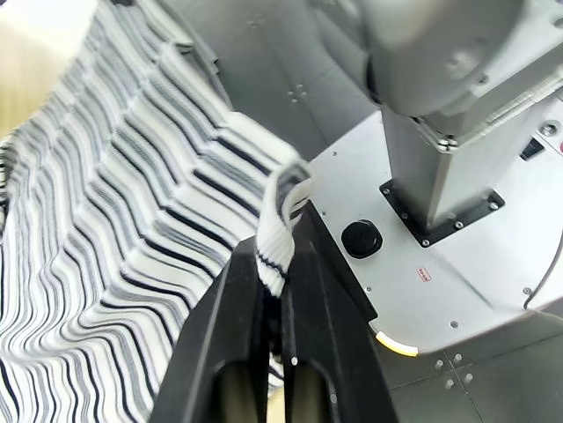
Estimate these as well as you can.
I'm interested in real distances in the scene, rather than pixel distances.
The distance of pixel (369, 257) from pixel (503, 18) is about 46.4 centimetres.
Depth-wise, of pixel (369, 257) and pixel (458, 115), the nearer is pixel (458, 115).
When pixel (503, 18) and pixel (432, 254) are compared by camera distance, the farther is pixel (432, 254).
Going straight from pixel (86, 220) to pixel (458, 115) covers 26.5 centimetres.
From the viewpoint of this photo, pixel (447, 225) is 52.0 centimetres away.
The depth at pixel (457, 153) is 25.0 centimetres.
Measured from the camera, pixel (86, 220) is 15.2 centimetres away.
